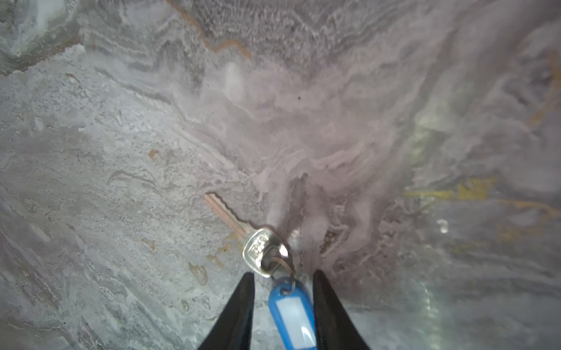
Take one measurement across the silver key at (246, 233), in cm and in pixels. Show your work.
True span ≈ 5.3 cm
Opposite edges: (206, 193), (278, 265)
Apparent span = sqrt((278 - 206)^2 + (265 - 193)^2) = 102 px
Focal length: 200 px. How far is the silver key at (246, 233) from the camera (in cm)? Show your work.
Depth = focal length * true span / apparent span = 200 * 5.3 / 102 = 10.4 cm
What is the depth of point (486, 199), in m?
0.066
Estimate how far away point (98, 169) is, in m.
0.138
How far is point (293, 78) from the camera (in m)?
0.079
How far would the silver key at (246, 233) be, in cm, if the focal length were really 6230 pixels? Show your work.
Depth = focal length * true span / apparent span = 6230 * 5.3 / 102 = 323.7 cm
